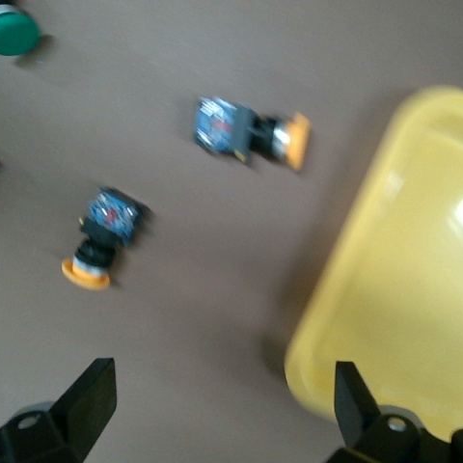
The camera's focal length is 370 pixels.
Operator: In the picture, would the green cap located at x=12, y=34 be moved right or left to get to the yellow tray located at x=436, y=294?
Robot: right
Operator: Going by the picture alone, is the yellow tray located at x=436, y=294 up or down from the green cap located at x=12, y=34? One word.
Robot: down
